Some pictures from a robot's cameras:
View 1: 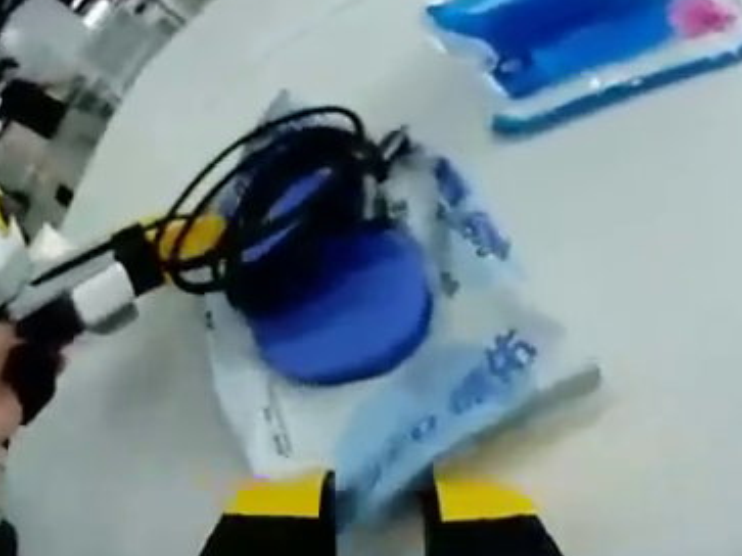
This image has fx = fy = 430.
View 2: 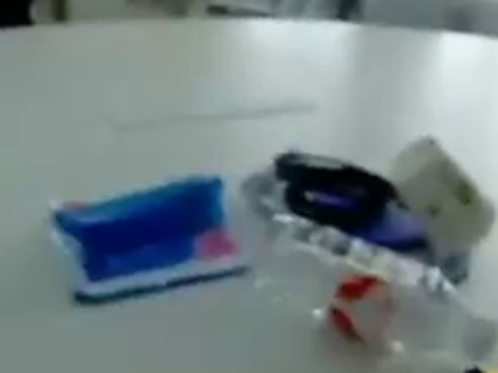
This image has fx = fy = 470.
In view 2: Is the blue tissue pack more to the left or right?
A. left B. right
A. left

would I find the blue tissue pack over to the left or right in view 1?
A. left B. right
B. right

